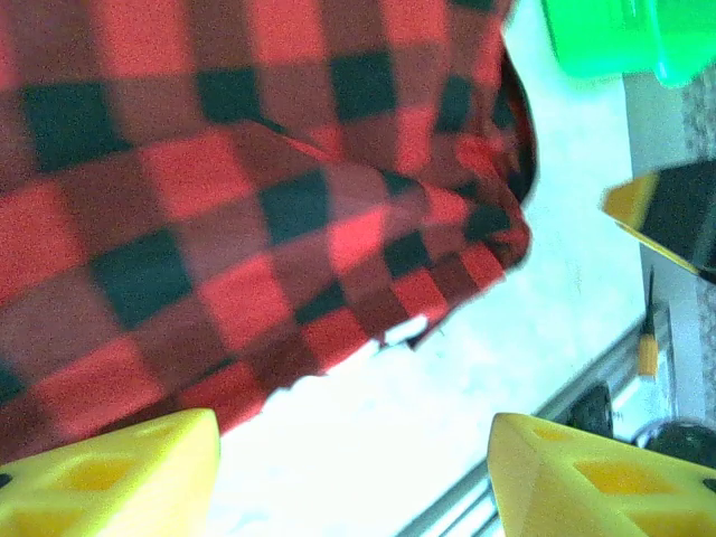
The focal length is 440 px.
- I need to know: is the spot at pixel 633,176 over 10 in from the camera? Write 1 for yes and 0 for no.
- 1
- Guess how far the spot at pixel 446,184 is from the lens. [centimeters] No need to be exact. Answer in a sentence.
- The range from the camera to the spot at pixel 446,184 is 32 cm.
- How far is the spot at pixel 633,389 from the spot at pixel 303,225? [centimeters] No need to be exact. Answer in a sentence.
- As the crow flies, the spot at pixel 633,389 to the spot at pixel 303,225 is 56 cm.
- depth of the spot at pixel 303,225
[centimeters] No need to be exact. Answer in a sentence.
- The depth of the spot at pixel 303,225 is 23 cm.
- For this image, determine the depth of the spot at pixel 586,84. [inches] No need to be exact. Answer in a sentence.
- The estimated depth of the spot at pixel 586,84 from the camera is 19 in.
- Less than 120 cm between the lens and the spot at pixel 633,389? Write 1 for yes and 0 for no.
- 1
